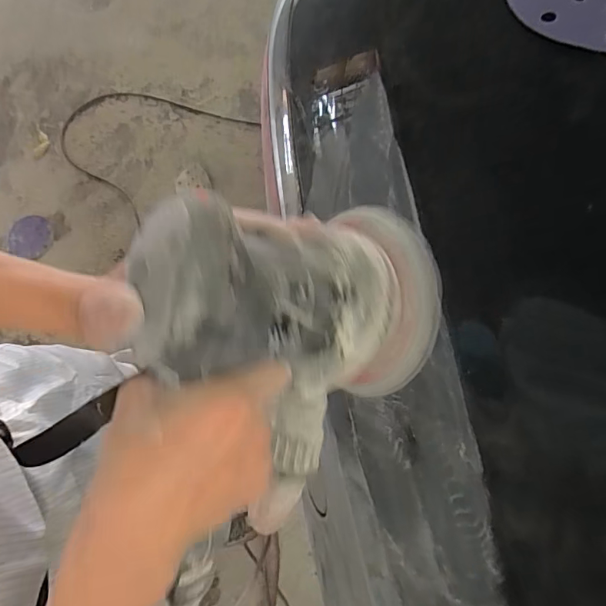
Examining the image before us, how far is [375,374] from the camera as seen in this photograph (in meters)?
0.334

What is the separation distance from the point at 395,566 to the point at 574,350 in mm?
342

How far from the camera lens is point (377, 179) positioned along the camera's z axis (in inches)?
13.74

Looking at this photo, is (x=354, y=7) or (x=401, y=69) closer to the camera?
(x=401, y=69)

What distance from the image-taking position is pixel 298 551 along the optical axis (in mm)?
1239

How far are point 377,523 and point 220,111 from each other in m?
1.454

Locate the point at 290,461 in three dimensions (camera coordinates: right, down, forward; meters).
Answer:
(-0.009, 0.120, 0.347)

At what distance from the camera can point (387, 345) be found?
32.1 centimetres

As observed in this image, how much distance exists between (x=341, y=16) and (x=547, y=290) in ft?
1.228

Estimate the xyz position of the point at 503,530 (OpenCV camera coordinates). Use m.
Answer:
(0.234, 0.265, 0.517)

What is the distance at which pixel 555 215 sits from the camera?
1.578 ft

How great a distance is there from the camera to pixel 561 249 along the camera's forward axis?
498 millimetres

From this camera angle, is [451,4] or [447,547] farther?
[451,4]

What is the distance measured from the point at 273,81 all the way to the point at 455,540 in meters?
0.431

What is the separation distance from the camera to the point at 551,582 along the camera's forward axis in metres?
0.473

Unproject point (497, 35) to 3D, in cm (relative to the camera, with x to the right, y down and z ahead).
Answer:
(14.8, -20.2, 32.8)

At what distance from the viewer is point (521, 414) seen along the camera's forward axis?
546 mm

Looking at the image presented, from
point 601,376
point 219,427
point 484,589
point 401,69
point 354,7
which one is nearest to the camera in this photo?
point 219,427

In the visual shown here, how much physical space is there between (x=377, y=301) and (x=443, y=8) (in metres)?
0.244

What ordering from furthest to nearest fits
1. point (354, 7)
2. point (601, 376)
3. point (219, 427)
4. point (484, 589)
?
point (601, 376) > point (354, 7) > point (484, 589) > point (219, 427)

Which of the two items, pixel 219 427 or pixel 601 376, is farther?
pixel 601 376

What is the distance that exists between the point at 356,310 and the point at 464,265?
0.978 feet

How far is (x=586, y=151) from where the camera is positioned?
0.427m
